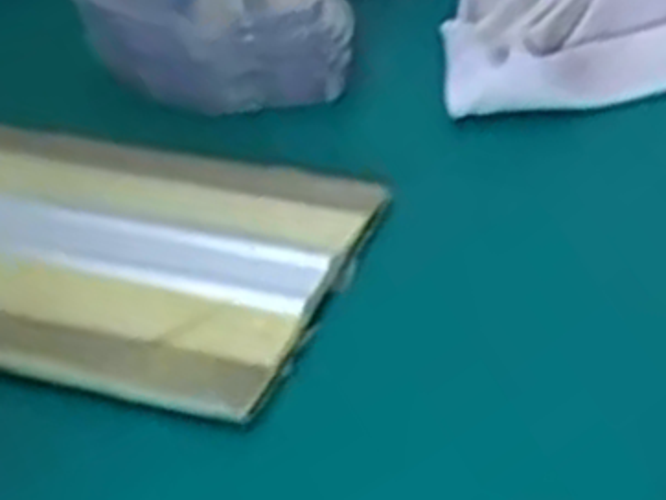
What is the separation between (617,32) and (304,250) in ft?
0.361

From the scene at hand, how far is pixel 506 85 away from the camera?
31.9cm

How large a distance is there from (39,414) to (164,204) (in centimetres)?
5.9

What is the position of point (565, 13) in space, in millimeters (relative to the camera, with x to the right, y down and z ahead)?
(57, -58, 337)

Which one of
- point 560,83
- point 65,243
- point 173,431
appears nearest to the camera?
point 173,431

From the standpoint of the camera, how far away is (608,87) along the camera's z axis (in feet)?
1.076

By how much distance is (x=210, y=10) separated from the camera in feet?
1.326

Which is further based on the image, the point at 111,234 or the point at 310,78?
the point at 310,78

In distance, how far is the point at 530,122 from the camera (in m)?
0.325

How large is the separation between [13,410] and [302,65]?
115mm

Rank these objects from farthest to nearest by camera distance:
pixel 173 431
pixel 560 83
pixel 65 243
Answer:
pixel 560 83, pixel 65 243, pixel 173 431

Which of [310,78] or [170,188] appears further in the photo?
[310,78]

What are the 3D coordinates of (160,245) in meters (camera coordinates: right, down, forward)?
(-0.035, -0.001, 0.284)

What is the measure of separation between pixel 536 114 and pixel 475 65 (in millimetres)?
18

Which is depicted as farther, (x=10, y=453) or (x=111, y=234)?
(x=111, y=234)

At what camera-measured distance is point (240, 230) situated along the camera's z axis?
0.945 ft

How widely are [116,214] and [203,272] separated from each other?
0.098 feet

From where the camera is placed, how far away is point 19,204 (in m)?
0.294

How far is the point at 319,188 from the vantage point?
0.301 metres

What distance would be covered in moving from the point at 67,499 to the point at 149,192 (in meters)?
0.076

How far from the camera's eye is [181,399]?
9.92 inches

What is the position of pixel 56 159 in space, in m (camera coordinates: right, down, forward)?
(-0.061, -0.020, 0.312)

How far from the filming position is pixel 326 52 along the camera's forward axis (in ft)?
1.080
